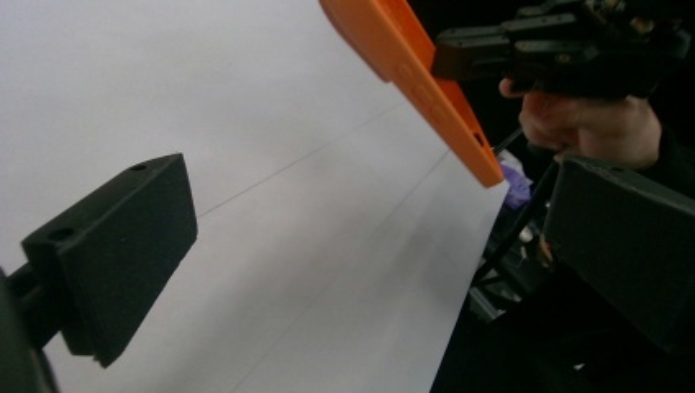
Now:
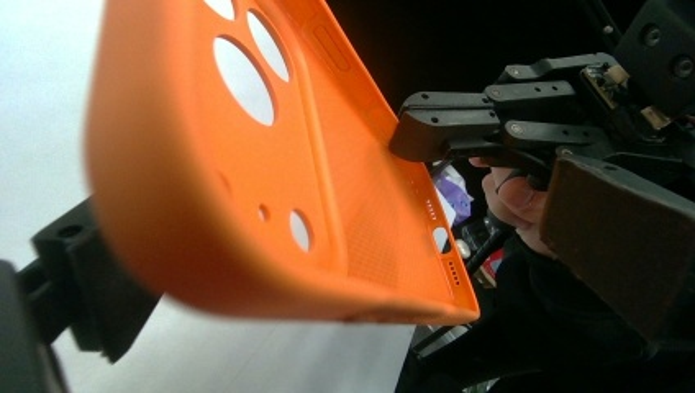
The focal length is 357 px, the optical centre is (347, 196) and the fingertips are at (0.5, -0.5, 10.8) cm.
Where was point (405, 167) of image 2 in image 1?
[446, 89]
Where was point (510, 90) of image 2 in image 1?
[522, 23]
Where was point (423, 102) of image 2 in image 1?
[453, 34]
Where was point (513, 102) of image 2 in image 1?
[524, 31]
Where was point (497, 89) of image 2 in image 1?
[511, 23]
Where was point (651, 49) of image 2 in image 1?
out of view
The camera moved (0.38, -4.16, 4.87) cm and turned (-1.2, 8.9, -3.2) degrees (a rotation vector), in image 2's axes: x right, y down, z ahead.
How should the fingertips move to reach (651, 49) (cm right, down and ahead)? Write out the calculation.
Same point in image 1: out of view, so can't triangulate
Depth by eye ≈ 15.0 cm
Right of the camera = (x - centre x) * depth / focal length = (651 - 347) * 15.0 / 357 = 12.8 cm
Down from the camera = (y - centre y) * depth / focal length = (49 - 196) * 15.0 / 357 = -6.2 cm
Offset = (right, down, depth) - fingertips = (12.8, -6.2, 15.0) - (0.5, -0.5, 10.8) = (12.3, -5.7, 4.2) cm
Would closing now pinch that exact spot? no
